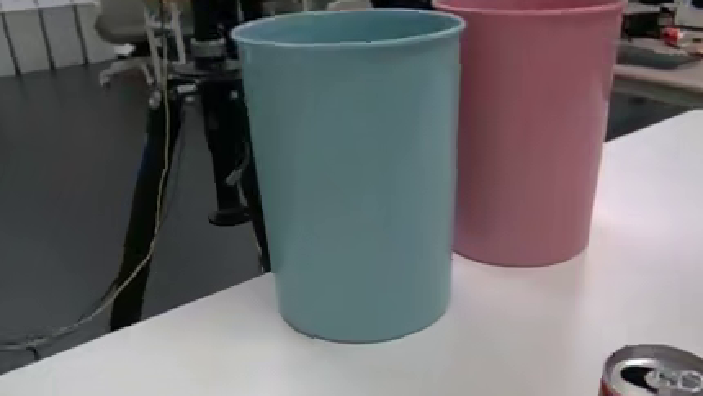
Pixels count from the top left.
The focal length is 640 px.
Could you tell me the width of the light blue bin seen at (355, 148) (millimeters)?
About 143 millimeters
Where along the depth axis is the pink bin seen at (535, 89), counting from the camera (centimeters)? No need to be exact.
About 51 centimeters
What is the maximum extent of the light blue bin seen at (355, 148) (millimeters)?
About 266 millimeters
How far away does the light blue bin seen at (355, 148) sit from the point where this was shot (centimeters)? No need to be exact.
About 41 centimeters
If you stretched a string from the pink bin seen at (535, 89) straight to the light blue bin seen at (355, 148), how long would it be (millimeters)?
About 179 millimeters
